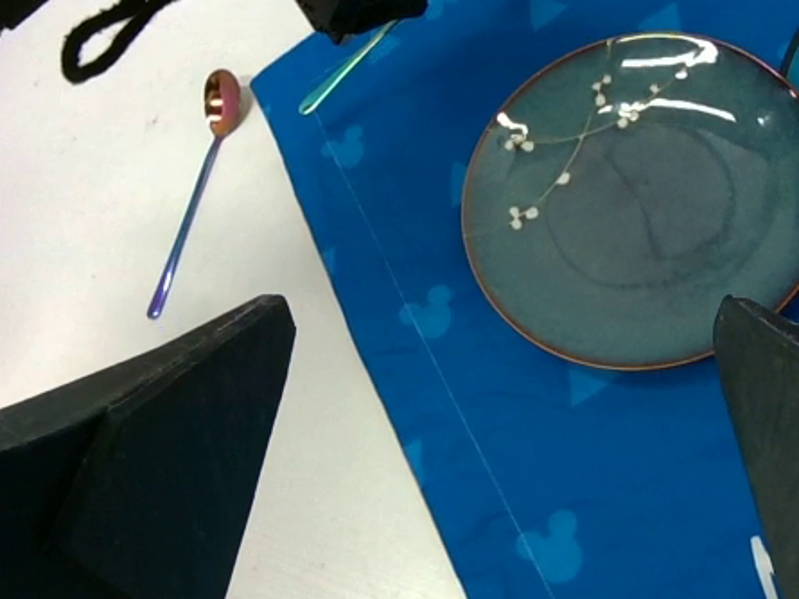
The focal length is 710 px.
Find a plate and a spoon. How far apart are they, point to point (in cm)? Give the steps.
Plate: at (649, 205), depth ~ 42.2 cm
Spoon: at (198, 187), depth ~ 57.1 cm
Offset across the image ~ 33.3 cm
Depth offset = 57.1 - 42.2 = 14.9 cm
Total distance = sqrt(offset across the image**2 + depth offset**2) = sqrt(33.3**2 + 14.9**2) = 36.5 cm
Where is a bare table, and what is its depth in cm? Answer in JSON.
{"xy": [36, 282], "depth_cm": 59.4}
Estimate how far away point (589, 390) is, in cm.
39.7
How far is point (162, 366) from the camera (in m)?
0.101
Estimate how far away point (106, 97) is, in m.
0.661
